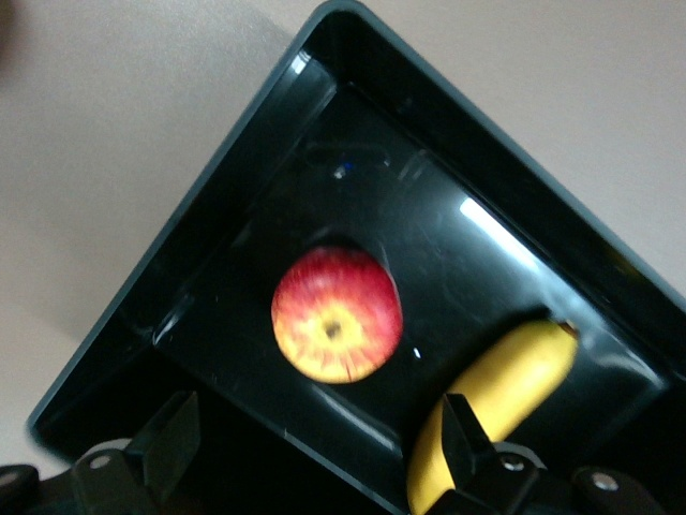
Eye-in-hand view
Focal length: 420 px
Scanning the image column by column from right to left, which do you reach first, the banana or the apple?
Options: the banana | the apple
the banana

If a wipe transition reveals the image starting from the right edge, is the gripper revealed before or after the banana?
Options: before | after
after

